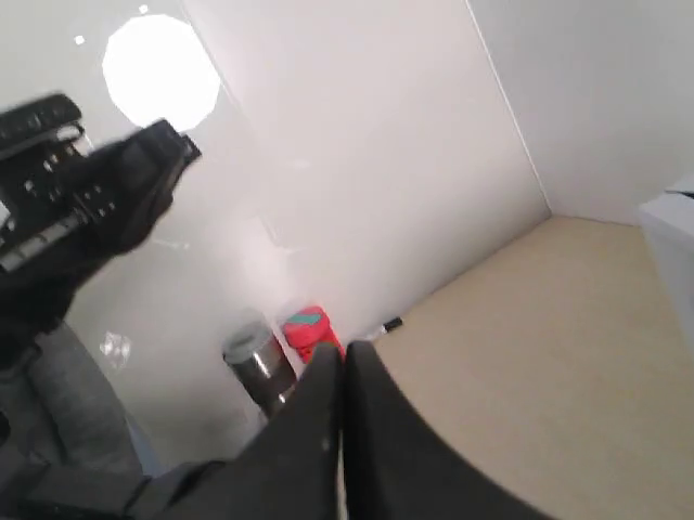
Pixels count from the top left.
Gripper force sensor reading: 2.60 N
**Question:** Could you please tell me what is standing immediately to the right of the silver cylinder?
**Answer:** A red container with a teal top

**Question:** Looking at this photo, is the spot at x=389, y=323 farther from the camera than the metal can at x=258, y=363? (Y/N)
**Answer:** Y.

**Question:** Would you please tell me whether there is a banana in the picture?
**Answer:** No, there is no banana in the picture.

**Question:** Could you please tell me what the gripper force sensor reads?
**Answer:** 2.60 N

**Question:** Answer this for the image: the spot at pixel x=423, y=480 closer to the camera than the spot at pixel x=317, y=60? (Y/N)
**Answer:** Y.

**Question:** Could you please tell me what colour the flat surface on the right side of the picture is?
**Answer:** The surface is light tan.

